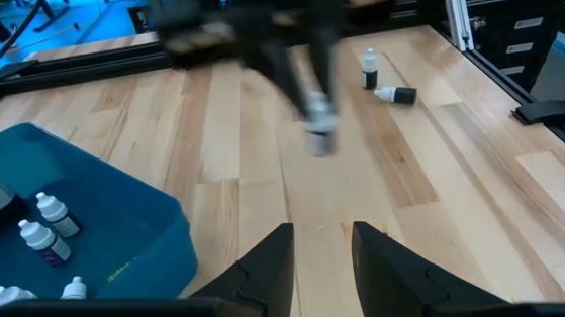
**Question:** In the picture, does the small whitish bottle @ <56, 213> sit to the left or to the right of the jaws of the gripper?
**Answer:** left

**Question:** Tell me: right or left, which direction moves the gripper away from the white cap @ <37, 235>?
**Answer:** right

